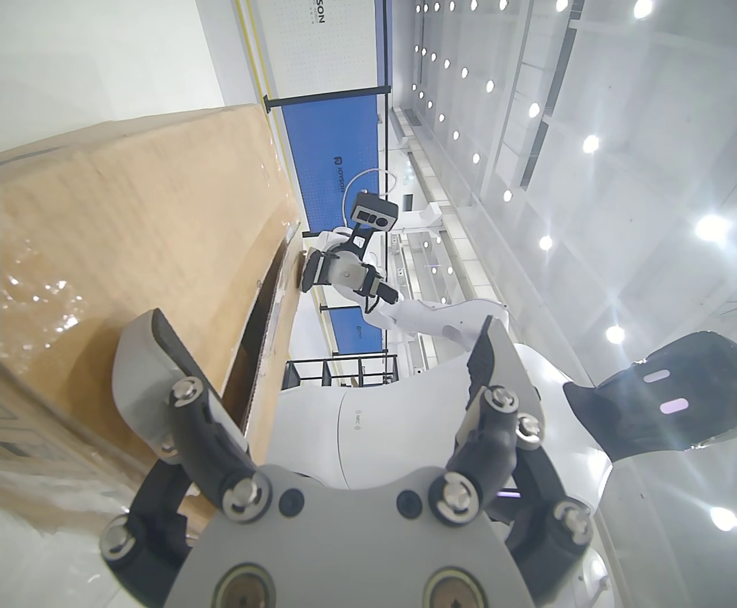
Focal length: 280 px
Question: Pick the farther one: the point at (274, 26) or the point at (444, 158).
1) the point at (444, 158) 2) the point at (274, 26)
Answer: 1)

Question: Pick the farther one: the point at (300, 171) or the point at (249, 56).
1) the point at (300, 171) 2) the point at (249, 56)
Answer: 1)

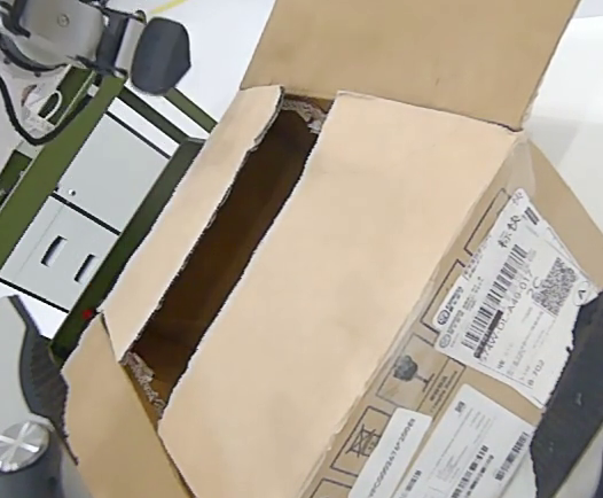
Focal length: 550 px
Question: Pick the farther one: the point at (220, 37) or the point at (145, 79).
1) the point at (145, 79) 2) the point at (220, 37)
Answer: 2)

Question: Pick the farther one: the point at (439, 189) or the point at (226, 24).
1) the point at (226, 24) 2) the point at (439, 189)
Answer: 1)

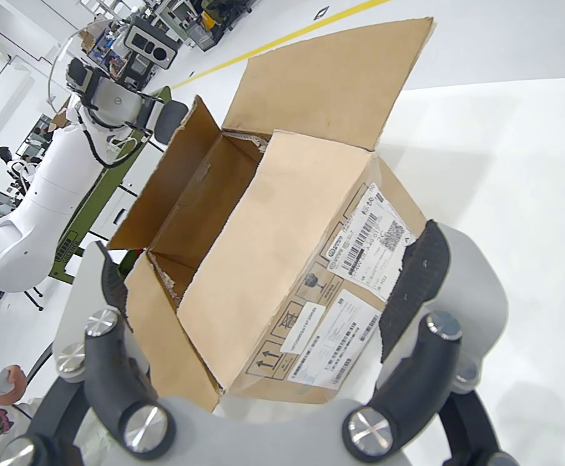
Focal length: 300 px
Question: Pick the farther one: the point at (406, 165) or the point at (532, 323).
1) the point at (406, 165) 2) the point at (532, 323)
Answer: 1)

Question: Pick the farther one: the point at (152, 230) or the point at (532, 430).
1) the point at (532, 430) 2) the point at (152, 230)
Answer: 2)

